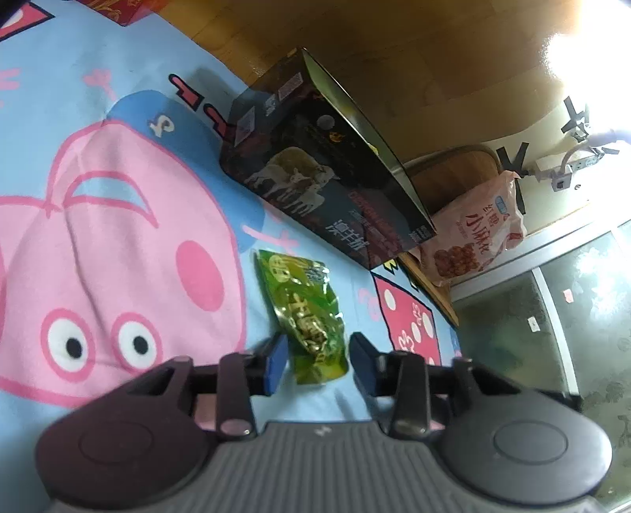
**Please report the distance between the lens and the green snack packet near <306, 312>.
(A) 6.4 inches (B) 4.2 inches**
(A)

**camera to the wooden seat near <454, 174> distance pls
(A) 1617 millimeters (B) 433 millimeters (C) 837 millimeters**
(B)

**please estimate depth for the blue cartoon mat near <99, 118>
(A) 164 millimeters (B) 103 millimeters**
(B)

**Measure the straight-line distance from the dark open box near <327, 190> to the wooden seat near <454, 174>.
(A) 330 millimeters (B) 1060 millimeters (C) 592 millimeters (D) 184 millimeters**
(A)

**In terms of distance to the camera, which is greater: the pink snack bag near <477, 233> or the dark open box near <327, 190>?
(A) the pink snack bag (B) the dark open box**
(A)

